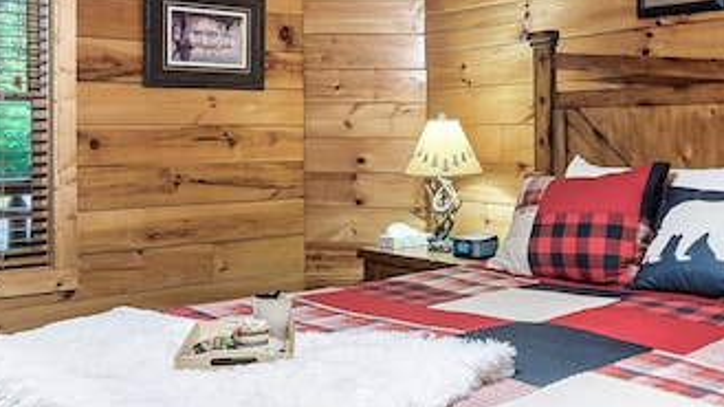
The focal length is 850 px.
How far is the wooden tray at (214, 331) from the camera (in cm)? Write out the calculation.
Endpoints: (180, 346), (295, 337)
Actual size: about 22.5 cm
Size in the image = sqrt((295 - 180)^2 + (346 - 337)^2) = 115 px
Depth = focal length * actual size / size in the image = 850 * 22.5 / 115 = 166.3 cm
